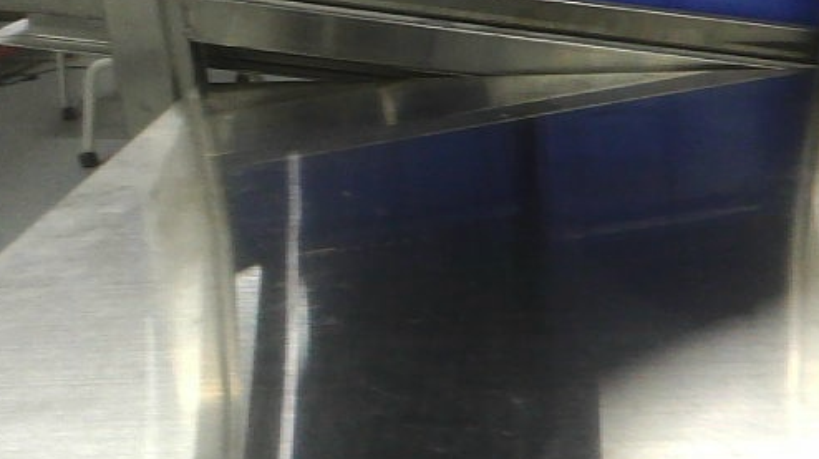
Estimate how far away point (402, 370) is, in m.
0.317
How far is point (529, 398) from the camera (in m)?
0.302
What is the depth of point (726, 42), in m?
0.756
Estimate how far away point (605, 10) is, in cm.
74.5
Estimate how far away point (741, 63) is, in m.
0.749
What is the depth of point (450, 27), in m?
0.723
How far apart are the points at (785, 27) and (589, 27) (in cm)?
18.8
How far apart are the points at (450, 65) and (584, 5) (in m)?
0.138
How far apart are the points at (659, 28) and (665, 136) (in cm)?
11.6
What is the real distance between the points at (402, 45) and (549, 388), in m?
0.467
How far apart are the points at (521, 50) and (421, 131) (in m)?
0.132
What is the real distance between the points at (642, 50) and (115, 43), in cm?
49.1
